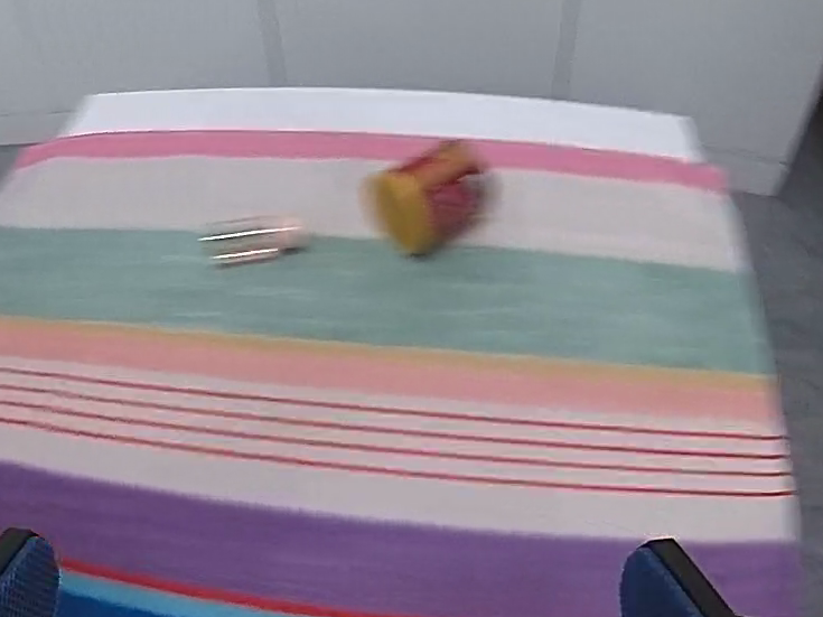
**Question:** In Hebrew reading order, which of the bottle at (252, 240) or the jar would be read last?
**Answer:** the bottle

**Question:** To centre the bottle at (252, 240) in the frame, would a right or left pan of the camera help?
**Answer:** left

